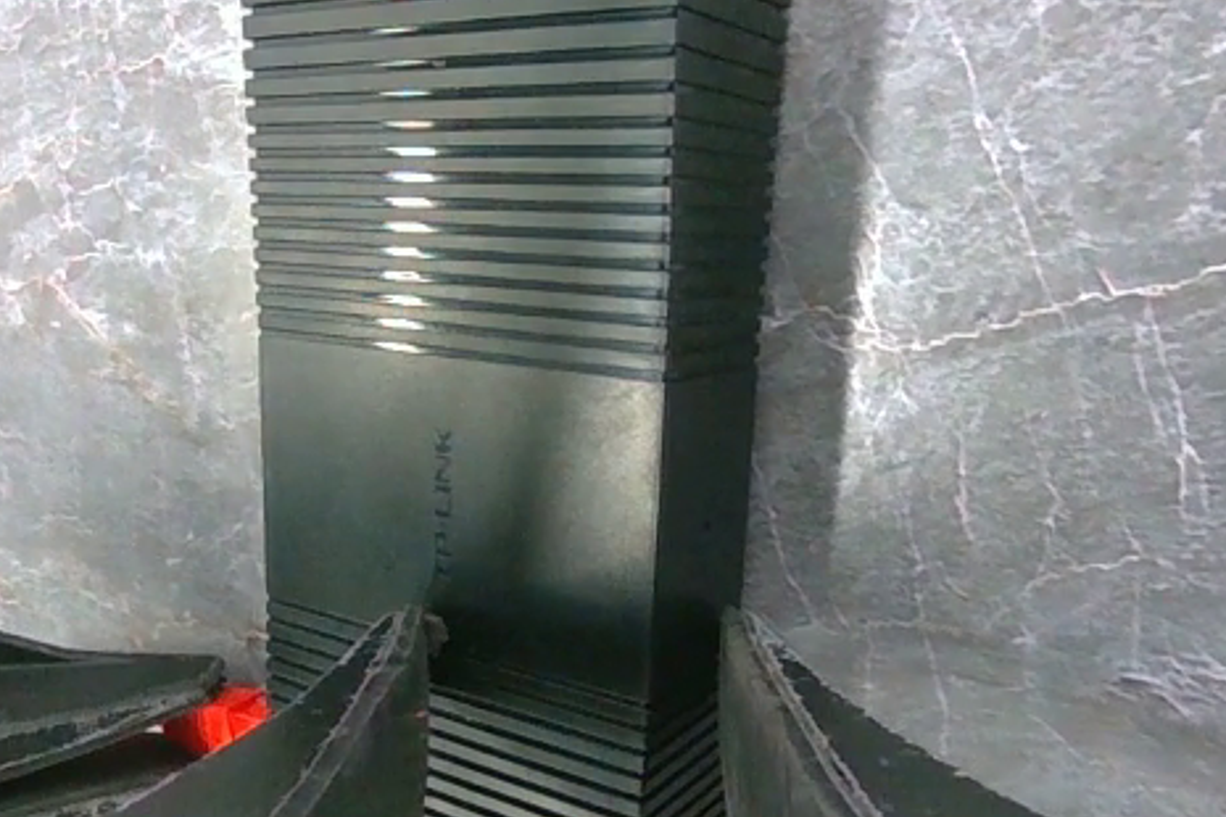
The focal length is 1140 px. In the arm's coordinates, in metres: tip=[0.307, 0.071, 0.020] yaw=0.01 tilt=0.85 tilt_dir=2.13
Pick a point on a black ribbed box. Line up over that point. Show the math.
Black ribbed box: at (512, 88)
Spot straight below the gripper: (579, 633)
Error right in the picture ≈ -0.002 m
Error up in the picture ≈ 0.066 m
Picture right, in the arm's axes = (cos(yaw), sin(yaw)) = (cos(0.01), sin(0.01)) = (1.000, 0.010)
Picture up, in the arm's axes = (-sin(yaw), cos(yaw)) = (-0.010, 1.000)
Move = error right × picture right + error up × picture up = -0.002 × (1.000, 0.010) + 0.066 × (-0.010, 1.000) = (-0.003, 0.066) m
Target = tip + move = (0.307, 0.071) + (-0.003, 0.066) = (0.304, 0.137) m
Distance to move = √((-0.003)² + 0.066²) = 0.066 m
Already lined up (within 0.02 m)? 0.066 ≥ 0.02, so no
